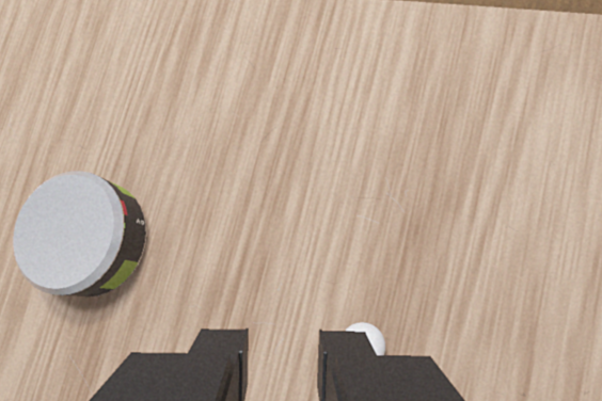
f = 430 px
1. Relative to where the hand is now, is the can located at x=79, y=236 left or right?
Left for the can located at x=79, y=236.
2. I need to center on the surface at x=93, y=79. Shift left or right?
I'm going with left.
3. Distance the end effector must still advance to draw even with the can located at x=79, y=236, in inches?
6.3 in.
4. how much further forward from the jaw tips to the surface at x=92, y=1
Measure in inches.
Something like 10.6 in.
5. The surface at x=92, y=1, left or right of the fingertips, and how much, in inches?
For the surface at x=92, y=1: 6.4 in left.
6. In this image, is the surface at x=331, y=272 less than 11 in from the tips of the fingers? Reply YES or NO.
YES.
